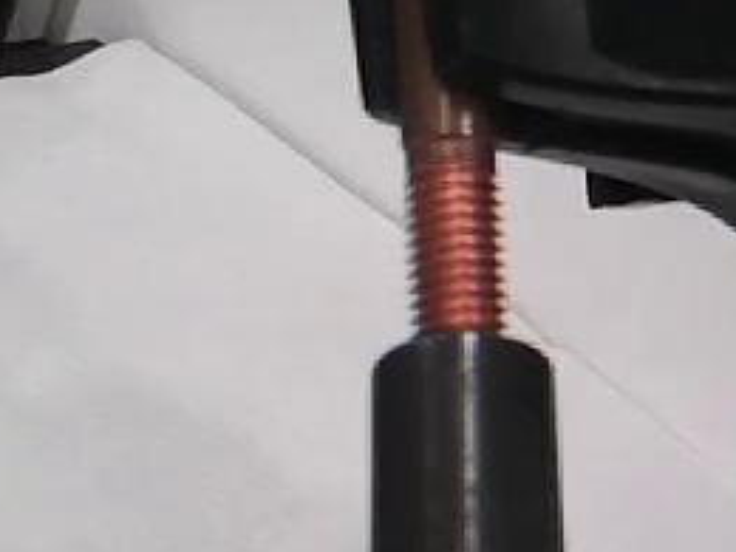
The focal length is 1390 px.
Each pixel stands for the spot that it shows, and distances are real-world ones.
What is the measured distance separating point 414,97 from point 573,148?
1.9cm

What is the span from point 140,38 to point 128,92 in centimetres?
6.4

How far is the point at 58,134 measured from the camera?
0.72 metres

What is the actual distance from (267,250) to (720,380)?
23.9 centimetres

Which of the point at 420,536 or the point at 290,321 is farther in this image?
the point at 290,321

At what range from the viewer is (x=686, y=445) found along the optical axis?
715 millimetres

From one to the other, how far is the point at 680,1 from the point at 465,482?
4.9cm

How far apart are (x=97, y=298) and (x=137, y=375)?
50 millimetres

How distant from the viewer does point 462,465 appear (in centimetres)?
11.7

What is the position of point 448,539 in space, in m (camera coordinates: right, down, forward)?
(0.007, 0.022, 0.114)

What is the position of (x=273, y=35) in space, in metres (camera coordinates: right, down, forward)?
(-0.052, -0.133, 0.780)

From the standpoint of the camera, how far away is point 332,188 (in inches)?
30.67

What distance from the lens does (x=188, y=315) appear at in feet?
2.10

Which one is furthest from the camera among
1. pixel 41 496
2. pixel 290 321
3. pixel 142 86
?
pixel 142 86

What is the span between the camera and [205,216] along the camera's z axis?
2.339ft

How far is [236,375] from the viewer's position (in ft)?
2.03

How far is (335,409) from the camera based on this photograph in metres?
0.63

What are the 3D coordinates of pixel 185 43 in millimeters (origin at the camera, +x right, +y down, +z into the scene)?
(-104, -133, 813)

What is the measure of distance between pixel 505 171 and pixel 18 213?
24.4 cm

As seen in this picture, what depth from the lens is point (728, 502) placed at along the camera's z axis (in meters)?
0.69

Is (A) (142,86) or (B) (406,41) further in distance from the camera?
(A) (142,86)

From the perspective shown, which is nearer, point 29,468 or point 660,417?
point 29,468

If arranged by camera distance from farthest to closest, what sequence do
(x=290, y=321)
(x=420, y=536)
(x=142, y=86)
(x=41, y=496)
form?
(x=142, y=86), (x=290, y=321), (x=41, y=496), (x=420, y=536)
